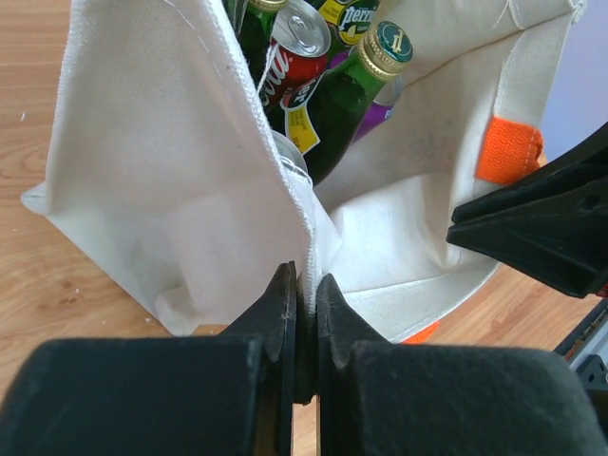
(1) I'm trying to figure out if the surface at (542, 237) or the surface at (33, 68) is closer to the camera. Which?
Solution: surface at (542, 237)
(2) I'm trying to figure out if the surface at (22, 49) or the surface at (470, 150) is closer to the camera. Which?
Solution: surface at (470, 150)
(3) distance from camera to the surface at (423, 199) in centimeters?
Solution: 25.5
(4) Range to the surface at (433, 178) in centimeters?
Solution: 26.5
